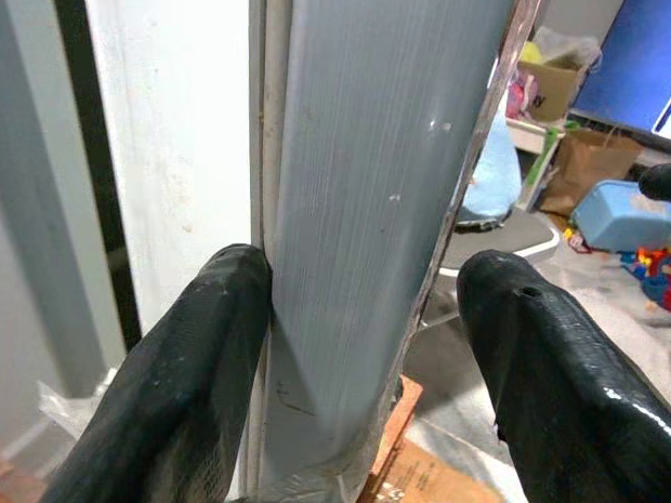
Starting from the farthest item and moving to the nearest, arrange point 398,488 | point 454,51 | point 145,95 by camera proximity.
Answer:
1. point 398,488
2. point 145,95
3. point 454,51

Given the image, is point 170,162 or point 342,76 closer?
point 342,76

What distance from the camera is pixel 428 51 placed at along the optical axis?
0.069m

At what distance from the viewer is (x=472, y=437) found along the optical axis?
960 mm

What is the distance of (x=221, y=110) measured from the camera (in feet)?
0.316

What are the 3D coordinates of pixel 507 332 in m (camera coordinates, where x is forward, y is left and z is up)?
(0.078, -0.030, -0.014)

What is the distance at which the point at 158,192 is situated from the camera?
0.120 m

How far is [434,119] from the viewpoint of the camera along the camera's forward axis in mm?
75

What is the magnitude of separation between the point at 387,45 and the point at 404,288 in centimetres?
4.8

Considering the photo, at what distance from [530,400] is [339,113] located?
0.184ft

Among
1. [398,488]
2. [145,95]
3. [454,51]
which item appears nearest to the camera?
[454,51]

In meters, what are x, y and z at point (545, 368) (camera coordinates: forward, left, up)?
(0.066, -0.032, -0.018)

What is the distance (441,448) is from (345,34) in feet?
3.266

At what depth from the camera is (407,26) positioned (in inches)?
2.64

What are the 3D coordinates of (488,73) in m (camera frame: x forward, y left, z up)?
(0.075, -0.026, 0.031)

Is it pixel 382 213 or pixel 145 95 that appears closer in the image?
pixel 382 213

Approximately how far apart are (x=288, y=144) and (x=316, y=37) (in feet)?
0.061

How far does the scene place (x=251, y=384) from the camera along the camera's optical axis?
3.46 inches

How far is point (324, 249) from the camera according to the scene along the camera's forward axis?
87mm

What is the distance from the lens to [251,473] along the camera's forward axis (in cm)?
12.9

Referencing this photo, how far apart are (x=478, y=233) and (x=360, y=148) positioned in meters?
0.845

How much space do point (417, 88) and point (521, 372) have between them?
0.164ft

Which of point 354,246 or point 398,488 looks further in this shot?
point 398,488
